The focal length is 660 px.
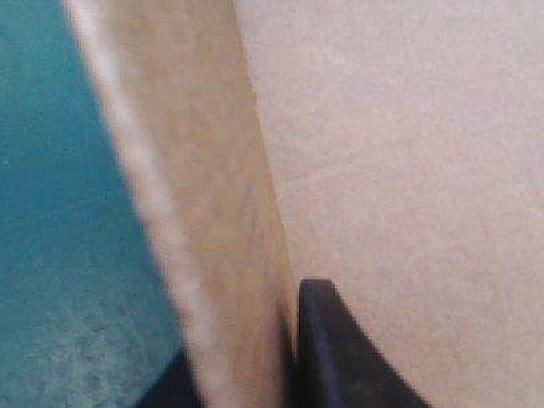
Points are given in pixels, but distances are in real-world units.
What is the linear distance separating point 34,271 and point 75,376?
4.2 cm

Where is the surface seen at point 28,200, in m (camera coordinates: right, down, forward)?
(-0.093, -0.001, 0.253)

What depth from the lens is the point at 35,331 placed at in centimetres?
25.4

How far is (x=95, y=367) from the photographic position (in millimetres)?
252

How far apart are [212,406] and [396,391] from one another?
0.02 meters

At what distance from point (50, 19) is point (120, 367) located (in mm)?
134

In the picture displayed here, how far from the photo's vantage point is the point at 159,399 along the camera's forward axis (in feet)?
0.27

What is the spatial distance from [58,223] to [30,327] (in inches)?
1.59

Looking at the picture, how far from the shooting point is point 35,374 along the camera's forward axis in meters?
0.25

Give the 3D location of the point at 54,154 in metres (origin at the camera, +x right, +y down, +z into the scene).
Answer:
(-0.083, -0.019, 0.251)

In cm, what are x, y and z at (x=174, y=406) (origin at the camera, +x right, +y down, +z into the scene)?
(-1.1, 2.4, 8.0)

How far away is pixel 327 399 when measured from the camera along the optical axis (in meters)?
0.08

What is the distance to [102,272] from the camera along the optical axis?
250 mm

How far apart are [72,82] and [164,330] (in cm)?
10.0

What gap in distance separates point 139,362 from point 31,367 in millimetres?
42

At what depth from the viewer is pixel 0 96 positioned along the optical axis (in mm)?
253

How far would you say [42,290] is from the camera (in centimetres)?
25.3

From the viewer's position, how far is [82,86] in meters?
0.25
